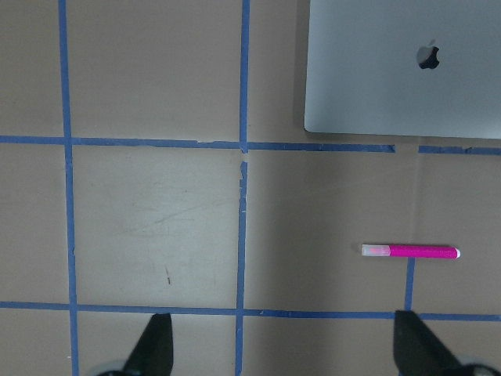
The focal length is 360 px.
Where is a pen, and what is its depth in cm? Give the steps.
Location: (409, 252)
Edges: (361, 249), (459, 252)
Size in pixels = √((459 − 361)² + (252 − 249)²) = 98 px
Actual size ≈ 13.3 cm
Distance from the camera = focal length × actual size ÷ size in pixels = 360 × 13.3 ÷ 98 = 48.9 cm
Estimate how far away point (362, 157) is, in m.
0.50
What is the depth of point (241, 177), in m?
0.50
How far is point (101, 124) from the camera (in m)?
0.49
